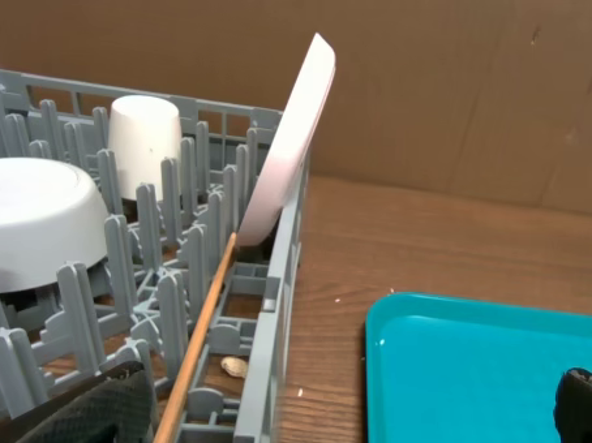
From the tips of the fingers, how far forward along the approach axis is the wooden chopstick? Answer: 73 mm
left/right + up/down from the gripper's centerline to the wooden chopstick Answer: 90 mm to the left, 100 mm down
